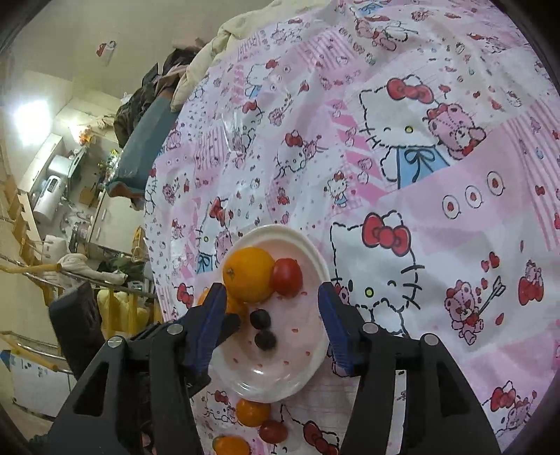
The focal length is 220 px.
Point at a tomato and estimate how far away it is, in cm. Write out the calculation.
Pixel: (286, 280)
Edge pixels: (284, 296), (291, 258)
Span in the image = sqrt((291 - 284)**2 + (296 - 258)**2) = 39 px
True span ~ 3.9 cm
Distance = focal length * true span / span in the image = 220 * 3.9 / 39 = 22.0 cm
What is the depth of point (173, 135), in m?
0.476
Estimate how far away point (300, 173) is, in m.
0.246
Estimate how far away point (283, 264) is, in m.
0.213
